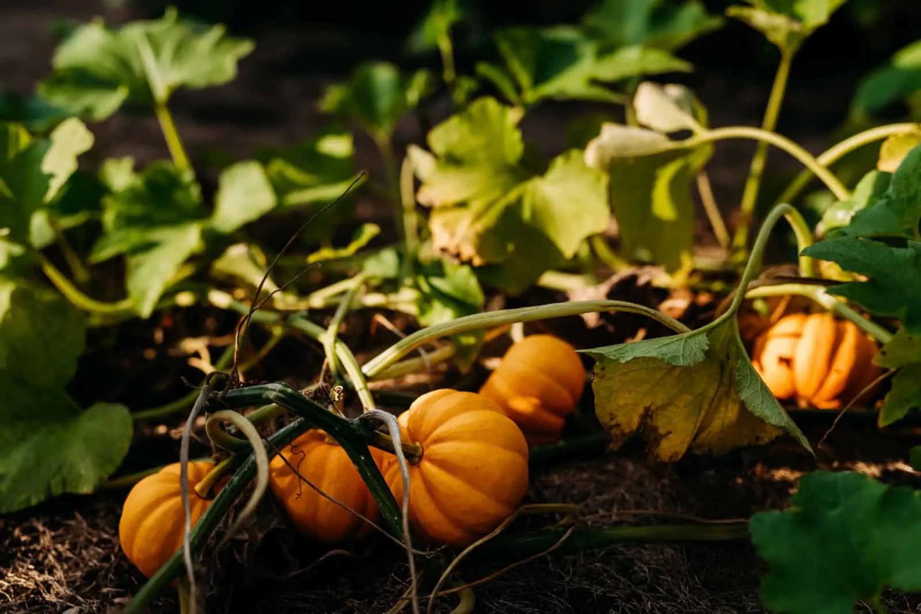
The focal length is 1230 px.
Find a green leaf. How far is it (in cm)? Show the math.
Pixel: (687, 394)
Opposite edges: (593, 381), (796, 425)
Apparent span = √((796 − 593)² + (425 − 381)²) = 208 px
True span ≈ 12.0 cm
Depth = focal length × true span / apparent span = 1230 × 12.0 / 208 = 71.0 cm
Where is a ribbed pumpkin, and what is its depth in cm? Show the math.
Pixel: (460, 466)
Opposite edges: (460, 392), (460, 547)
Apparent span = 547 − 392 = 155 px
True span ≈ 8.7 cm
Depth = focal length × true span / apparent span = 1230 × 8.7 / 155 = 69.0 cm
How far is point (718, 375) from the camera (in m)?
0.718
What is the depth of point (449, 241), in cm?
87.7
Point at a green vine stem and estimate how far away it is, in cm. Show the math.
Pixel: (511, 317)
Opposite edges: (362, 367), (685, 326)
Apparent span = √((685 − 362)² + (367 − 326)²) = 326 px
True span ≈ 19.4 cm
Depth = focal length × true span / apparent span = 1230 × 19.4 / 326 = 73.2 cm
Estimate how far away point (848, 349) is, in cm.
80.5
